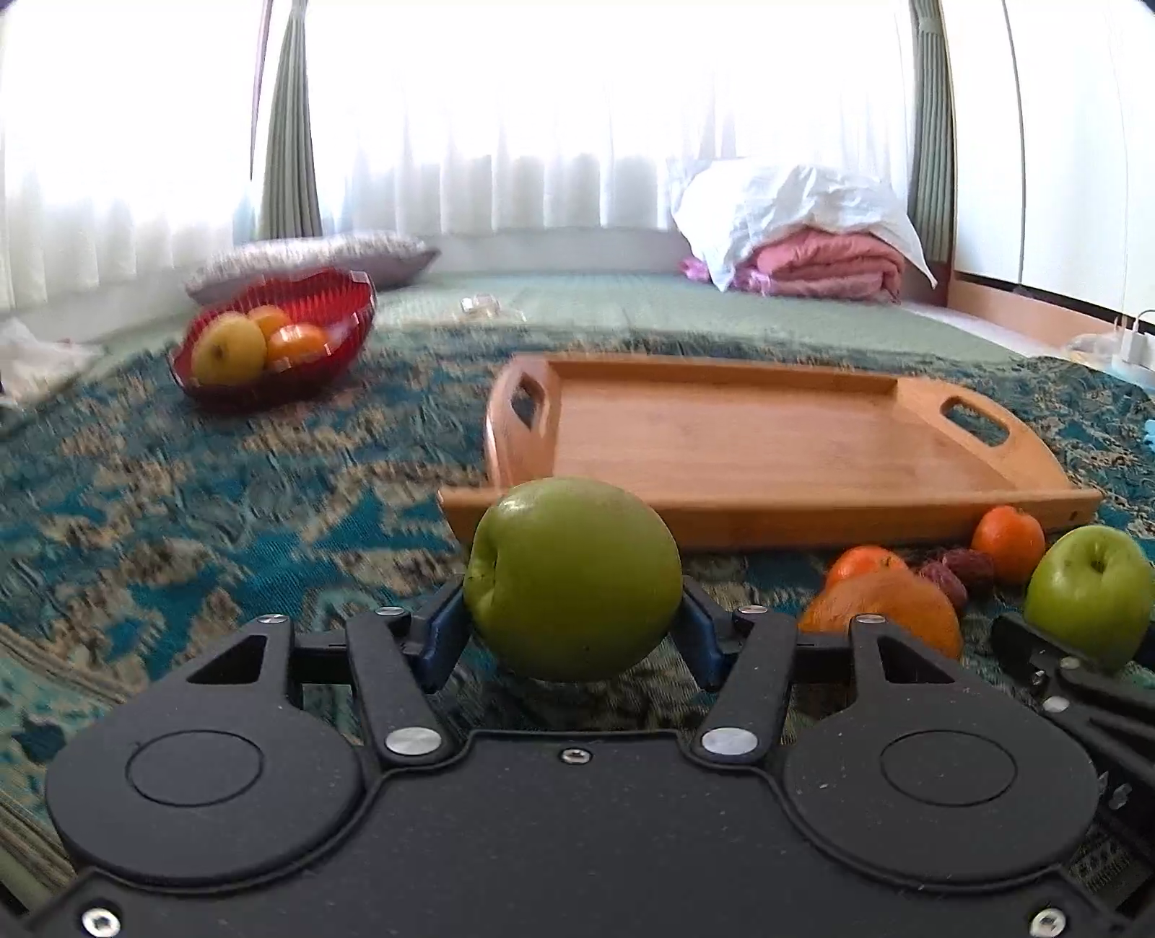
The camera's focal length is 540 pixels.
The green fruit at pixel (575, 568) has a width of 52mm.
